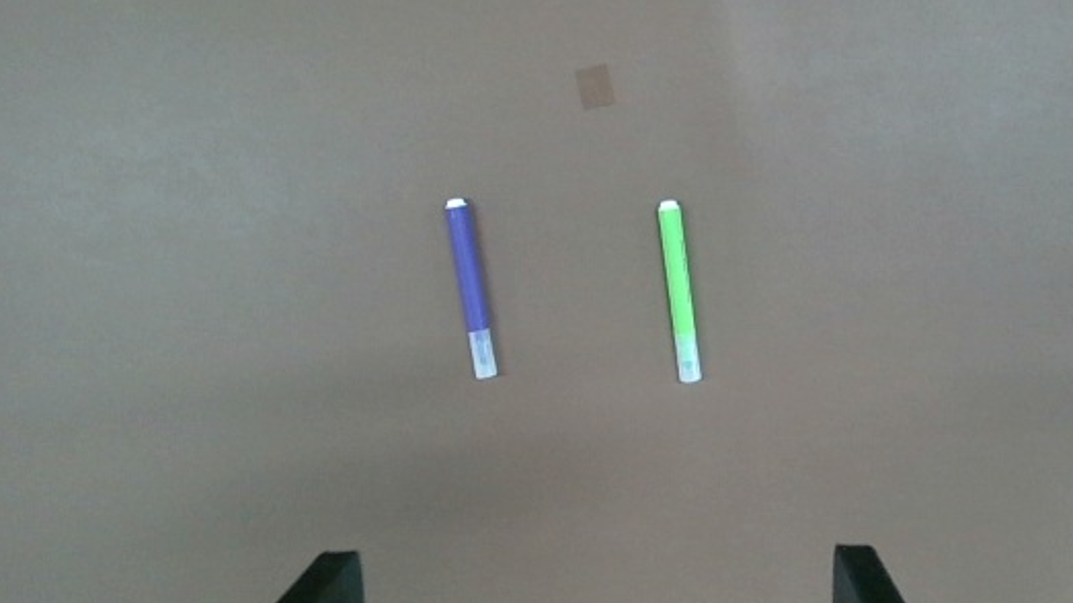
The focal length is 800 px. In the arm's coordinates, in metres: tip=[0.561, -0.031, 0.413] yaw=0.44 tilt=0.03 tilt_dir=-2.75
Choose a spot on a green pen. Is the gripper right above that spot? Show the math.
Green pen: at (682, 290)
Going straight down, the gripper lands at: (657, 298)
Offset right in the image ≈ 0.017 m
Offset up in the image ≈ 0.006 m
Image right, in the arm's axes = (cos(yaw), sin(yaw)) = (cos(0.44), sin(0.44)) = (0.905, 0.426)
Image up, in the arm's axes = (-sin(yaw), cos(yaw)) = (-0.426, 0.905)
Move = offset right · image right + offset up · image up = 0.017 · (0.905, 0.426) + 0.006 · (-0.426, 0.905) = (0.013, 0.013) m
Target = tip + move = (0.561, -0.031) + (0.013, 0.013) = (0.574, -0.018) m
Length of the move = √(0.013² + 0.013²) = 0.018 m
Lined up (within 0.02 m)? 0.018 < 0.02, so yes
